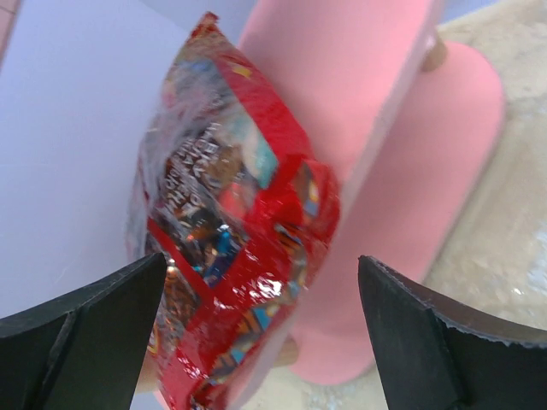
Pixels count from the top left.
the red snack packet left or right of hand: Left
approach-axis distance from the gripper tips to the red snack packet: 1.0 inches
